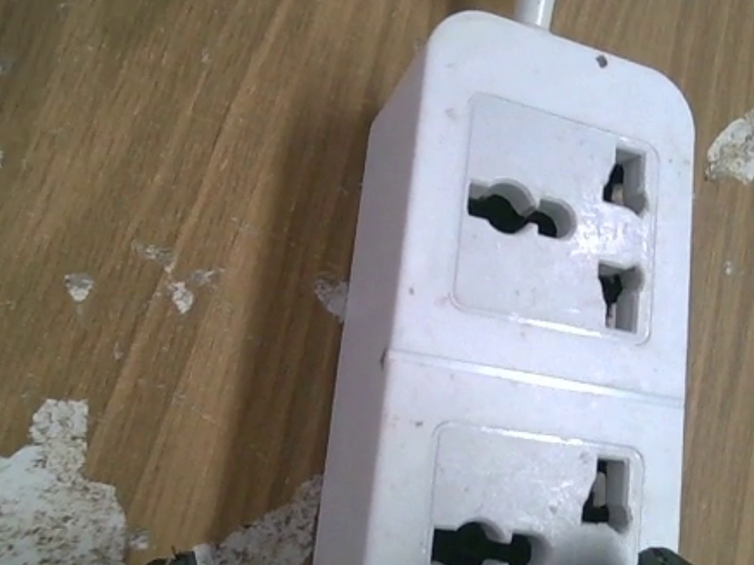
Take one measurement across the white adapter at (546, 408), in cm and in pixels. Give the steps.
Real size ~ 5.4 cm
Edges: (338, 381), (681, 426)
Size in the image = sqrt((681 - 338)**2 + (426 - 381)**2) = 346 px
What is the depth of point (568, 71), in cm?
10.5
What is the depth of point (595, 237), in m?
0.10
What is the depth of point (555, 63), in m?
0.10
